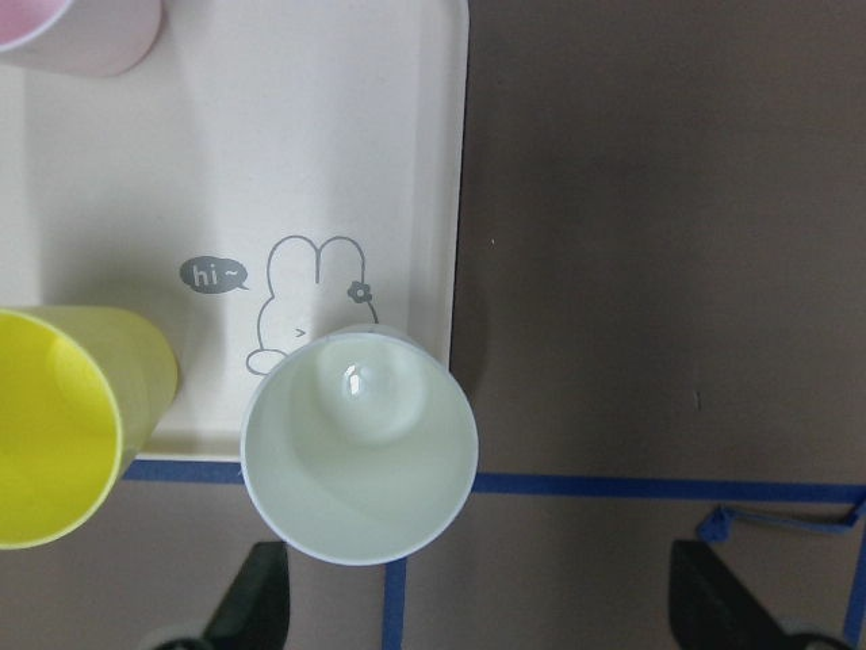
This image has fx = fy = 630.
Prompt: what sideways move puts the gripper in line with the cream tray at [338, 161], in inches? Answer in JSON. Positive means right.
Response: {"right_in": -2.0}

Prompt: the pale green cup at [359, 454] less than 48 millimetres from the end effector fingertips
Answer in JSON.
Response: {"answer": false}

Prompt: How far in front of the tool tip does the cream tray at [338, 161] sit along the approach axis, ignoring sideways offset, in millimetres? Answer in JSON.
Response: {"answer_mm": 91}

